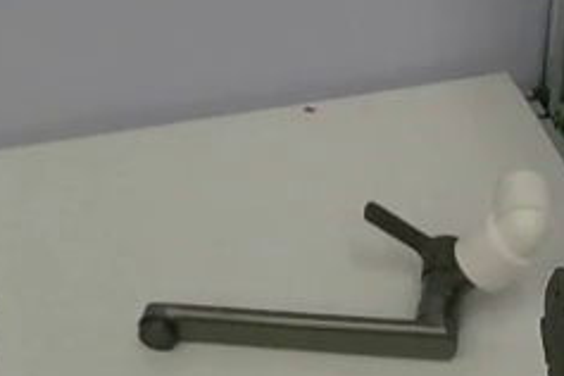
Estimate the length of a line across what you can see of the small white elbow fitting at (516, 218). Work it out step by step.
True size: about 6.9 cm
Edge pixels: (473, 281), (543, 182)
Apparent size = sqrt((543 - 473)^2 + (281 - 182)^2) = 121 px
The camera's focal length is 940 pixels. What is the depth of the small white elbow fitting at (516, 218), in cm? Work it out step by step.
Depth = focal length * true size / apparent size = 940 * 6.9 / 121 = 53.6 cm
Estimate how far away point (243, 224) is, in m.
0.672
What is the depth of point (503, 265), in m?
0.529
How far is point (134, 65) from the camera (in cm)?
76.7
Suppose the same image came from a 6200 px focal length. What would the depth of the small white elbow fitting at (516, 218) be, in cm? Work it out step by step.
Depth = focal length * true size / apparent size = 6200 * 6.9 / 121 = 353.6 cm
